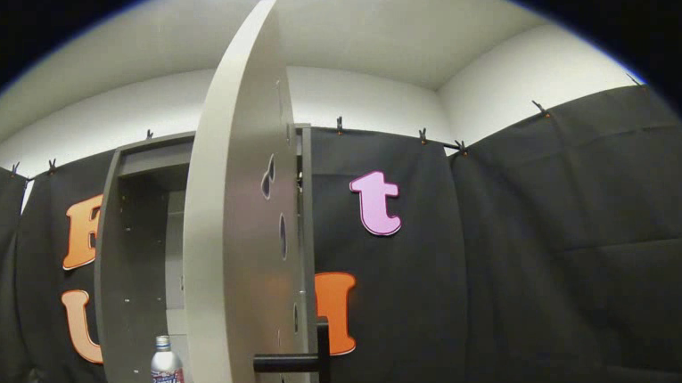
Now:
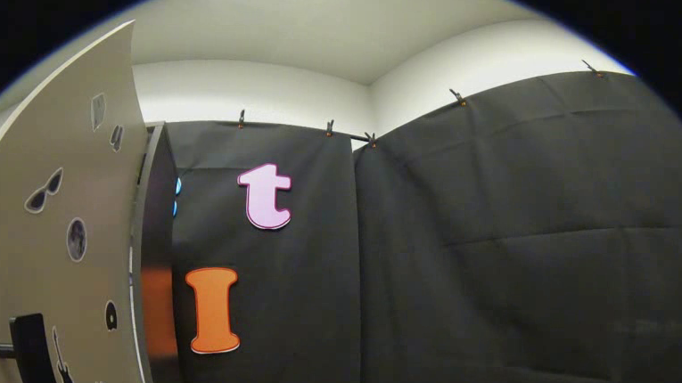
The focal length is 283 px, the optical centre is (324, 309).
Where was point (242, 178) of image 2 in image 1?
[353, 185]
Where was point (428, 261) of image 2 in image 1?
[534, 266]
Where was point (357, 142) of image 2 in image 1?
[449, 150]
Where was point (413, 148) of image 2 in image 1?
[507, 157]
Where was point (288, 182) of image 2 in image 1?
[395, 189]
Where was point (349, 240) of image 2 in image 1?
[456, 245]
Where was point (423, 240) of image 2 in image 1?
[527, 247]
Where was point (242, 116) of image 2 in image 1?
[339, 123]
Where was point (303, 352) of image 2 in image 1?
[415, 354]
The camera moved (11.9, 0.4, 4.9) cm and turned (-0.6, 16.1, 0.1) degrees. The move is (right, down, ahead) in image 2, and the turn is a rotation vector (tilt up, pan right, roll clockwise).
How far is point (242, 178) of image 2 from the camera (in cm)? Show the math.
Match in image 1: (353, 185)
Lens distortion: too large to triangulate
Depth ≈ 85.5 cm
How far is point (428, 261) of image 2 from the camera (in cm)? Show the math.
Match in image 1: (534, 266)
Lens distortion: too large to triangulate
Depth ≈ 78.7 cm
